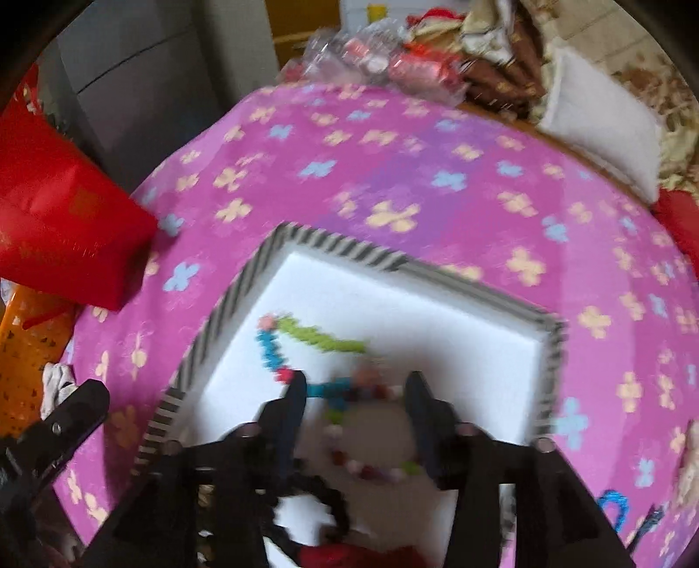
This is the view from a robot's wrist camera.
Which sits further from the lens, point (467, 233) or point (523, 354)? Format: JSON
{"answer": "point (467, 233)"}
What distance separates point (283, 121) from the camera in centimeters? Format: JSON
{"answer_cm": 35.0}
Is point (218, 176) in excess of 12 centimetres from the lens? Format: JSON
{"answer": true}
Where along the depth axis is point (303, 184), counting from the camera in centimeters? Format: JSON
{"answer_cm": 27.6}
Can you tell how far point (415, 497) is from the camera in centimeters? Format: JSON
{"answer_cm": 13.4}
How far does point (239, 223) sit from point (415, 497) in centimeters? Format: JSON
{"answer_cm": 28.5}
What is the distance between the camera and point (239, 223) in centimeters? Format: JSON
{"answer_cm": 25.4}
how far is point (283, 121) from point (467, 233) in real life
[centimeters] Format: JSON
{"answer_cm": 34.6}
